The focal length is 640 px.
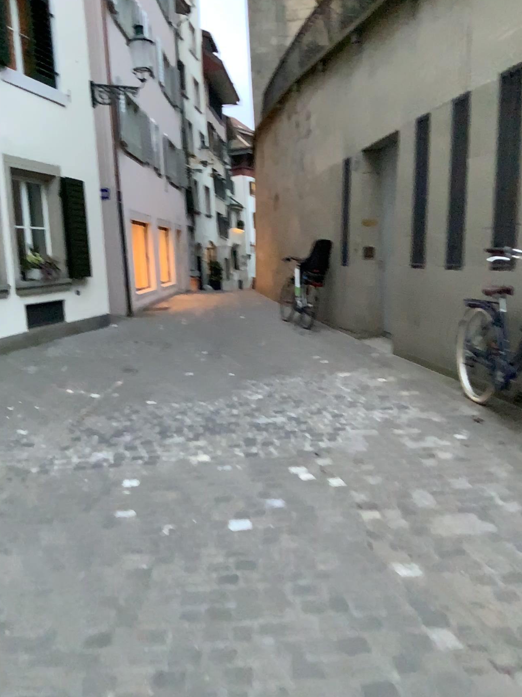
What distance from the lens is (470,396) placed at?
4739 millimetres

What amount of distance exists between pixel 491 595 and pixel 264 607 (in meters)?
0.81

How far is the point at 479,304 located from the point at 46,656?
11.8 ft

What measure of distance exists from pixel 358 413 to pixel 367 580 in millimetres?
2471

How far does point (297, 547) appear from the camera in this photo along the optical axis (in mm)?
2792

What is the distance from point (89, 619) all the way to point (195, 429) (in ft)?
8.37

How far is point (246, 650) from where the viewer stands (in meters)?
2.08

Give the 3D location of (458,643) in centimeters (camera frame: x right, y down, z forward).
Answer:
(62, 93, 203)

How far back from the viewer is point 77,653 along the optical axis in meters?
2.13

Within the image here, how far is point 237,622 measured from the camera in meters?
2.24

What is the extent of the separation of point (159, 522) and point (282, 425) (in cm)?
173

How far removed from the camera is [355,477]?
3.58 meters

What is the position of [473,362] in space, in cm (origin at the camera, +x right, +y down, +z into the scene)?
(153, 10, 463)

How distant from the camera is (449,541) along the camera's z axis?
273cm

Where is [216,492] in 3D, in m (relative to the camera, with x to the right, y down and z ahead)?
(-0.25, 0.79, 3.52)

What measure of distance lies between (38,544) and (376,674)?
1.80m

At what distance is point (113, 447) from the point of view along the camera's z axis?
4.52m

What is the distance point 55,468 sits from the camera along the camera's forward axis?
13.6 feet
